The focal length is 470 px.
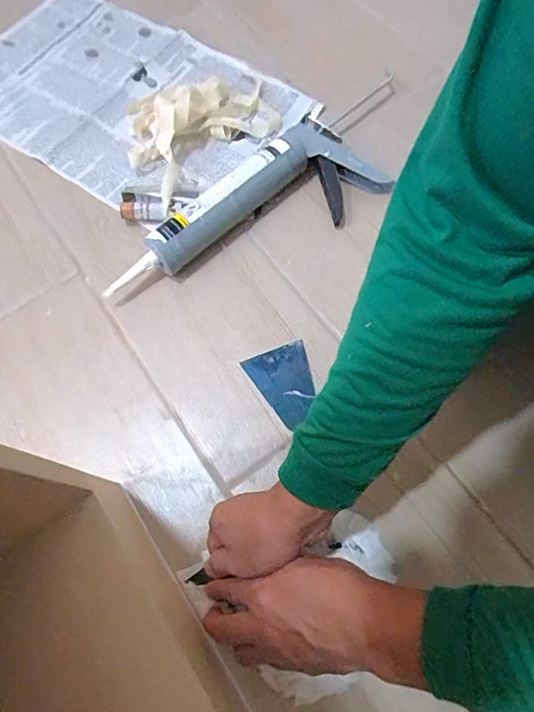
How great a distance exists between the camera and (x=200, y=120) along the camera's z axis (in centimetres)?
66.8

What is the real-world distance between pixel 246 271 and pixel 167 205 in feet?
0.448

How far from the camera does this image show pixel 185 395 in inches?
21.11

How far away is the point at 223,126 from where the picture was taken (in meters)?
0.662

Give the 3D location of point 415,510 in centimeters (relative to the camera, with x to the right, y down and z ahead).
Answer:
(15.1, 15.7, 47.8)

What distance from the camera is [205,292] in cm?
57.5

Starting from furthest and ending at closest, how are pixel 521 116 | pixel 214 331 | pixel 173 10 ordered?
1. pixel 173 10
2. pixel 214 331
3. pixel 521 116

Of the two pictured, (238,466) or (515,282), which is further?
(238,466)

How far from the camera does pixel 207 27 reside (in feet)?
2.681

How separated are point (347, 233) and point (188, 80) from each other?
36.3cm

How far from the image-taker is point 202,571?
46.3 cm

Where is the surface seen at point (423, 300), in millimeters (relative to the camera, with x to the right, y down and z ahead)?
(102, -37, 308)

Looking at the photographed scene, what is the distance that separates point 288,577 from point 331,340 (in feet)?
0.868

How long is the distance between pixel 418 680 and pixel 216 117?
2.199 feet

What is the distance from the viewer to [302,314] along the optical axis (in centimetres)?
55.8

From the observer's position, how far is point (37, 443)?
49.8 cm

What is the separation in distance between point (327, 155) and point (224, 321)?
0.868 ft

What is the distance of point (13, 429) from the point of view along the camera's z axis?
500 millimetres

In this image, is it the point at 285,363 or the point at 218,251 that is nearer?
the point at 285,363

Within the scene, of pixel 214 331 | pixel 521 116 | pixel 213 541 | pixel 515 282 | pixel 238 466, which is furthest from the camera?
pixel 214 331

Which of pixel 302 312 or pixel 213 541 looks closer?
pixel 213 541

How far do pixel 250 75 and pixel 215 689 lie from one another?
2.510 feet

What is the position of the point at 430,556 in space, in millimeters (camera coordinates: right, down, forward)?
(159, 195, 457)
